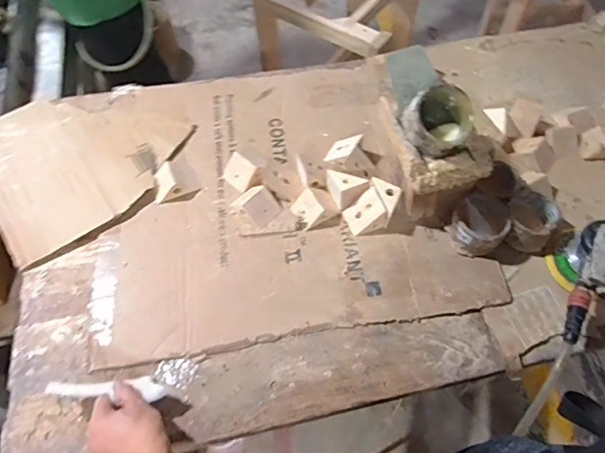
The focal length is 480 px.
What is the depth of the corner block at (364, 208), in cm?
75.6
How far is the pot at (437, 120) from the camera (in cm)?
64.3
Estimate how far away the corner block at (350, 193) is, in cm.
77.7
